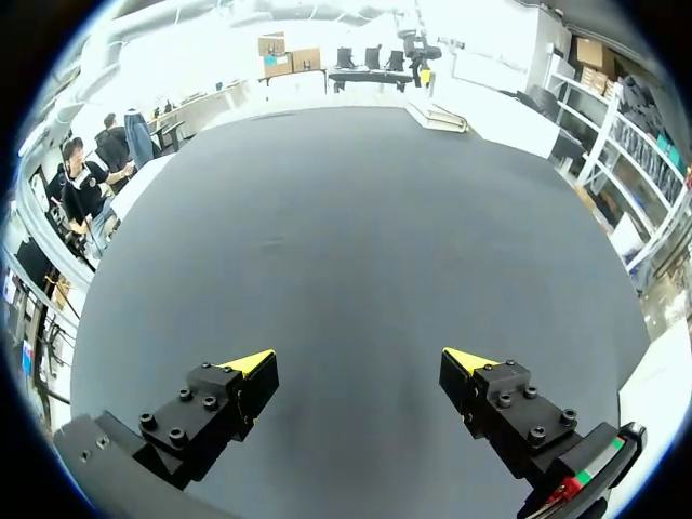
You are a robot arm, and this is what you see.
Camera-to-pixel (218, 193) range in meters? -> 0.345 metres
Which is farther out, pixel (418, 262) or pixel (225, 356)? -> pixel (418, 262)
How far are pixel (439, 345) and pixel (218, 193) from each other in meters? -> 0.421 metres
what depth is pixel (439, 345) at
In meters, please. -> 0.208 metres
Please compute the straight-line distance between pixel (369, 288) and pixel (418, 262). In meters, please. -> 0.070 metres
